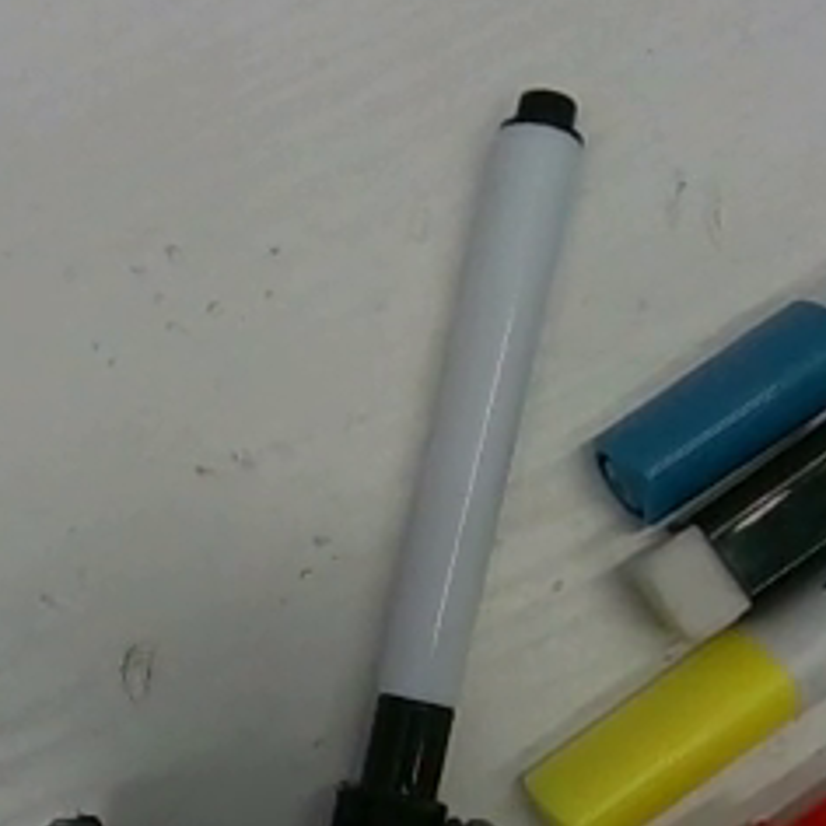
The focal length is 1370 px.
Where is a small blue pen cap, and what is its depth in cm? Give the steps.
Pixel: (803, 362)
Edges: (703, 365), (761, 452)
Span in the image = √((761 - 703)² + (452 - 365)²) = 105 px
Actual span ≈ 1.2 cm
Depth = focal length · actual span / span in the image = 1370 · 1.2 / 105 = 15.7 cm
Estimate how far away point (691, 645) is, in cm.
15.8
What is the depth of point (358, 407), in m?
0.160
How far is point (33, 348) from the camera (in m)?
0.159
